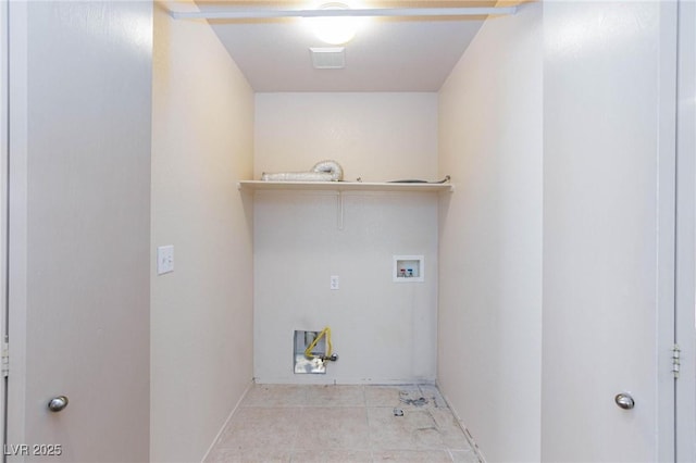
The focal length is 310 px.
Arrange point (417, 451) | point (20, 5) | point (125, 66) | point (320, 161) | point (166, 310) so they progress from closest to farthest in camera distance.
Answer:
point (20, 5) → point (125, 66) → point (166, 310) → point (417, 451) → point (320, 161)

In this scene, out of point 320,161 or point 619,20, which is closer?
point 619,20

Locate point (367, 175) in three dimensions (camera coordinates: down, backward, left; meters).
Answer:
(-0.49, -2.75, -0.17)

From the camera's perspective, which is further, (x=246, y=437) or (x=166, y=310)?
(x=246, y=437)

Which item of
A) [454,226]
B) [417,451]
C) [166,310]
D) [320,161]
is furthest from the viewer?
[320,161]

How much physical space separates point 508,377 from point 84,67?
1.91 metres

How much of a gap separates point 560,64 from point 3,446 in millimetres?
1746

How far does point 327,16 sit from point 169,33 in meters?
0.73

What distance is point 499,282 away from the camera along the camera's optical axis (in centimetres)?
157

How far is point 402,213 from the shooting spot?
2744mm

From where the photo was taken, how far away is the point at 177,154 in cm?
149

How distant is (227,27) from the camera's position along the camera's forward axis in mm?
1820

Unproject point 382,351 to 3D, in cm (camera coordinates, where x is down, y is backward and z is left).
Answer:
(105, -274, -30)

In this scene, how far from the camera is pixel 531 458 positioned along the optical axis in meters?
1.28

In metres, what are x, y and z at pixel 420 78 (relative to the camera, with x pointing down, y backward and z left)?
(-1.20, -2.46, -0.57)

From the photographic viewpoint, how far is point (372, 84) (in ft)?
8.38

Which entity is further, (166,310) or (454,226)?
(454,226)

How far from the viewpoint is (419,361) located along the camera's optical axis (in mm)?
2732

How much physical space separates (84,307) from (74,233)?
7.6 inches

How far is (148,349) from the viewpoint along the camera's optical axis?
1100 millimetres

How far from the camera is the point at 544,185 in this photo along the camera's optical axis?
3.71 feet

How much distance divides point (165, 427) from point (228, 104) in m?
1.90

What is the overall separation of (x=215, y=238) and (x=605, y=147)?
1856 mm
